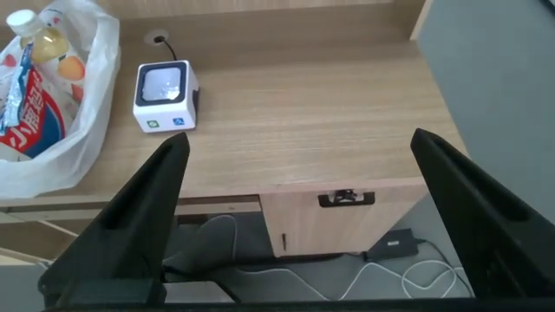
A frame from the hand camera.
Of the two, pixel (301, 224) and pixel (39, 190), the farther is pixel (301, 224).
The range from the camera to the bag at (52, 113) is 42 cm.
Looking through the camera, the scanner at (165, 94) is about 42 cm away.
The camera's distance to pixel (151, 129) comes out to 44 cm.
The camera depth at pixel (348, 253) is 96 cm.
